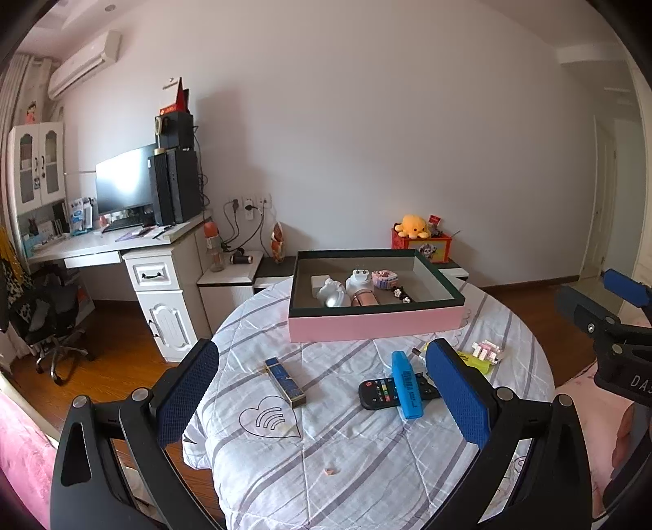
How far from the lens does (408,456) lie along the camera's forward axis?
185 millimetres

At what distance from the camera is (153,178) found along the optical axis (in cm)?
96.5

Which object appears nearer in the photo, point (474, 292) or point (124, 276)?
point (474, 292)

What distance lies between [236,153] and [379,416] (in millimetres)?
1424

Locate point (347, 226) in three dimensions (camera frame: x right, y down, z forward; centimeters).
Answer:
(16.7, -25.0, 148.1)

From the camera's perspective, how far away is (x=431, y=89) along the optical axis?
3.824ft

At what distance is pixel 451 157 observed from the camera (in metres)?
1.338

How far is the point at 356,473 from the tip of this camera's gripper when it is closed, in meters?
0.165

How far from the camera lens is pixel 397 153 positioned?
1.324 meters

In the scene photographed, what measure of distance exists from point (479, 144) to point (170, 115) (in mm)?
1867

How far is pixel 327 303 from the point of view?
0.398 meters

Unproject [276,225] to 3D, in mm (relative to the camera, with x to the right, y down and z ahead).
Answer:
(-241, -238, 1386)

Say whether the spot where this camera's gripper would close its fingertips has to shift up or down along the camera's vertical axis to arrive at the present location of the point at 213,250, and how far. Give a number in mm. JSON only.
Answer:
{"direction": "up", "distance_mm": 124}

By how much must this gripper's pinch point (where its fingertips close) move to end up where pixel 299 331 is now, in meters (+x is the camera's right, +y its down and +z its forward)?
(-0.029, 0.057, 0.226)

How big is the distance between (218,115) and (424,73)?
50.75 inches

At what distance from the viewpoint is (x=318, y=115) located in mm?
1223

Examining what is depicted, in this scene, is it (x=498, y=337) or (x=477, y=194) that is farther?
(x=477, y=194)

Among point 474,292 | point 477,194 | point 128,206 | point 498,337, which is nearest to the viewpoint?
point 498,337

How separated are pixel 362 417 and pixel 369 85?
1.554 meters

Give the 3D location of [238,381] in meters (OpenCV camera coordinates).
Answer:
(-0.104, 0.144, 0.285)

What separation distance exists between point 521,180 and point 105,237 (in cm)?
283.3

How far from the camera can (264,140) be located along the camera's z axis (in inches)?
49.59

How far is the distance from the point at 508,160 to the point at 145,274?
2.364m

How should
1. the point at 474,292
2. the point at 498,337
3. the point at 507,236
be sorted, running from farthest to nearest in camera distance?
the point at 507,236
the point at 474,292
the point at 498,337

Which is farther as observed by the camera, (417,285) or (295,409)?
(417,285)

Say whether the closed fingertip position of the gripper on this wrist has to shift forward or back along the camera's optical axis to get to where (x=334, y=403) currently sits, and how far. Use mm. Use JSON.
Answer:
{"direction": "forward", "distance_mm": 128}

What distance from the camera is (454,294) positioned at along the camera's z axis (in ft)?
1.243
